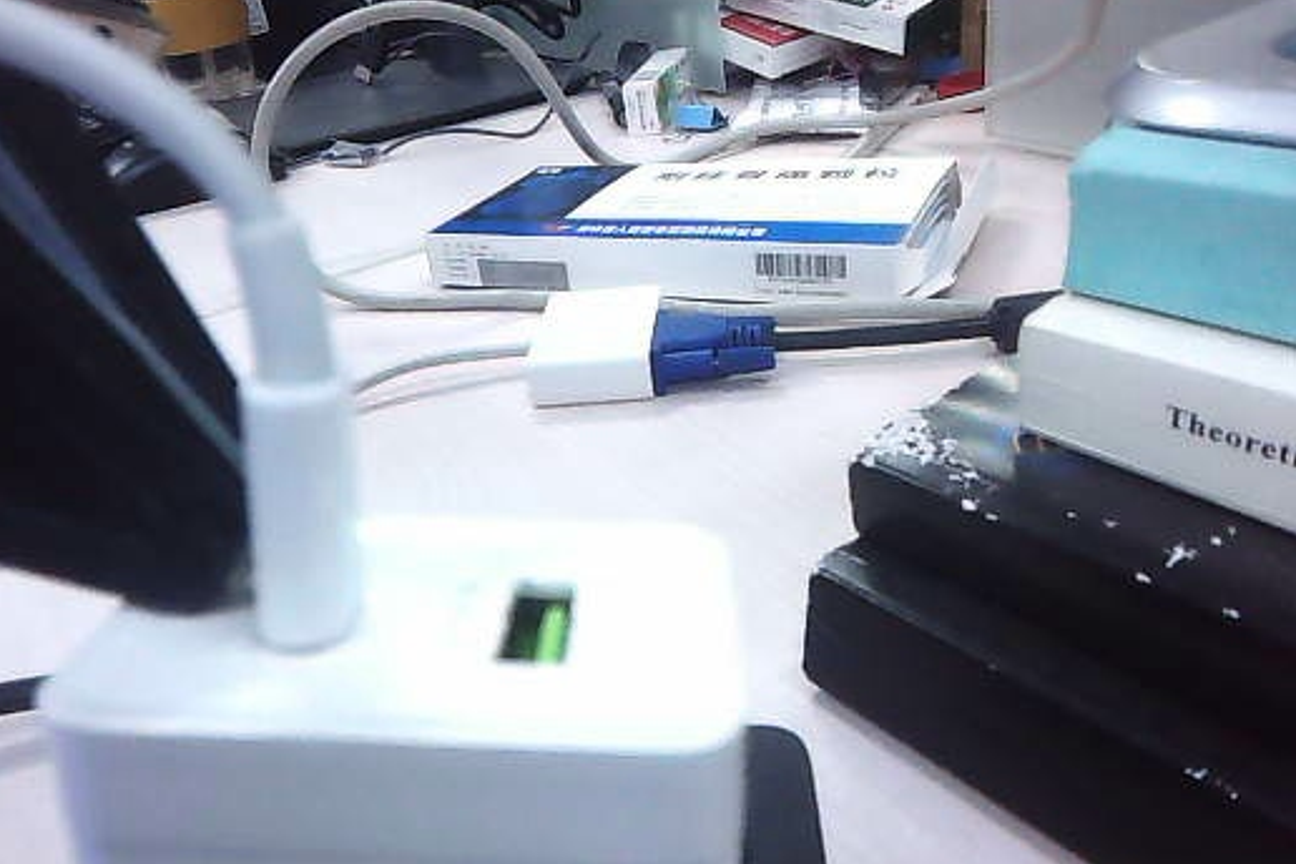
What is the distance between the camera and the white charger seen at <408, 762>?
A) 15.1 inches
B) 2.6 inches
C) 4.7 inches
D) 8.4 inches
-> B)
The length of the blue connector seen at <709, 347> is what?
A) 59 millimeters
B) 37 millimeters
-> B)
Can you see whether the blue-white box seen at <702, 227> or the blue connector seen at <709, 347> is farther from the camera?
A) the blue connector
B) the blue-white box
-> B)
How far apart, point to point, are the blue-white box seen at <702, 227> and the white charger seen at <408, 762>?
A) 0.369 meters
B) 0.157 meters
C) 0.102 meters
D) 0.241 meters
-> A)
